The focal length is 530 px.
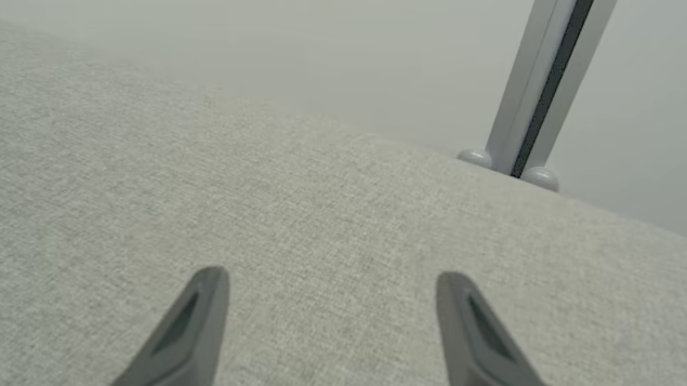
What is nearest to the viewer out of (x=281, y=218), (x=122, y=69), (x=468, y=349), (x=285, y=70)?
(x=468, y=349)

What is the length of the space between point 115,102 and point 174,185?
9.7cm

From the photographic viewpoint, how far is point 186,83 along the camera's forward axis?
1.103 feet

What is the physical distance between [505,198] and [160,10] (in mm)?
570

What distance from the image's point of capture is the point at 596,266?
218mm

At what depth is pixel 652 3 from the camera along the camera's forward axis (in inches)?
18.37

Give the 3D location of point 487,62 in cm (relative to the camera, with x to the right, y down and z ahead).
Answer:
(14.2, -12.8, 54.0)

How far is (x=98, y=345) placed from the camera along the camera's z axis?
141 millimetres

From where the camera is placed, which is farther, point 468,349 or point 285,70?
point 285,70

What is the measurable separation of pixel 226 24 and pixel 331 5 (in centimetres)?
14.3

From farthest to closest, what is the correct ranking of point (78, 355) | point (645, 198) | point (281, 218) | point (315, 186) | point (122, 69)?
point (645, 198)
point (122, 69)
point (315, 186)
point (281, 218)
point (78, 355)

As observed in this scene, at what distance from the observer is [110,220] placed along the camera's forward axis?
0.19 metres

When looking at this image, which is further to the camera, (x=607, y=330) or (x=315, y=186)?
(x=315, y=186)

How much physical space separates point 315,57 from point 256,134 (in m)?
0.36

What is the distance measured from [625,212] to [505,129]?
0.15 meters

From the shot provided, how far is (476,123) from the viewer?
0.57 m

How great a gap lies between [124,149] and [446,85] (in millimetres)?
398

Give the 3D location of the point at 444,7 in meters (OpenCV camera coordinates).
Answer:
(0.097, -0.179, 0.536)

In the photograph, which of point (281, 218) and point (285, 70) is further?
point (285, 70)

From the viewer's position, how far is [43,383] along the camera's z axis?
12.8cm

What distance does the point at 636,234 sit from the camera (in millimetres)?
255

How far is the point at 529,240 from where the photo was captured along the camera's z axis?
0.23 metres

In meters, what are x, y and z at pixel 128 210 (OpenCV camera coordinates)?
(-0.080, 0.006, 0.197)
